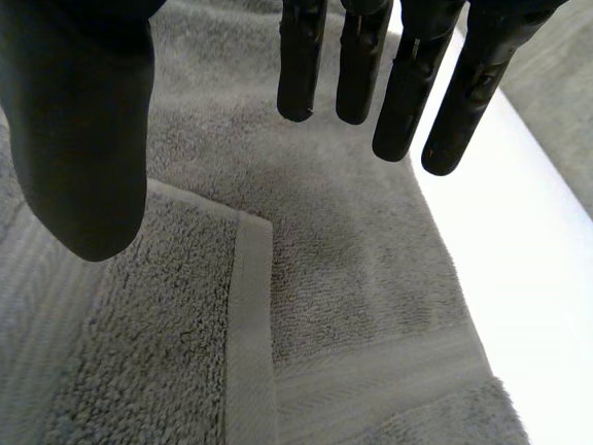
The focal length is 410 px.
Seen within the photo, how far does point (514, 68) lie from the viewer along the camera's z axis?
0.585 m

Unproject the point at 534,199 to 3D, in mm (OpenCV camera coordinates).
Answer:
(299, -29, 507)

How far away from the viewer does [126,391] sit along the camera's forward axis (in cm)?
15.4

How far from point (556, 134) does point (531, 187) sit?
10.9cm

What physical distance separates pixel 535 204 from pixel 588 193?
103mm

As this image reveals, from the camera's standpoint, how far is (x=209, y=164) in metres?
0.258

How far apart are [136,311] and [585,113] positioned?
0.603 metres

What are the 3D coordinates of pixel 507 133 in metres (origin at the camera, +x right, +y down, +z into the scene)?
(0.285, -0.121, 0.547)

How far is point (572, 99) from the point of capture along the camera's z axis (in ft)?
1.769

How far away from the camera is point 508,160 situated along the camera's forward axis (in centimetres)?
52.0

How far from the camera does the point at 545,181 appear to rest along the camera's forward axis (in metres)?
0.535

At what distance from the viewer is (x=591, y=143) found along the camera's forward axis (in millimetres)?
531

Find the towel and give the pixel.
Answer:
[328, 275]

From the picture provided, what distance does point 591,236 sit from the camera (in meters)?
0.520
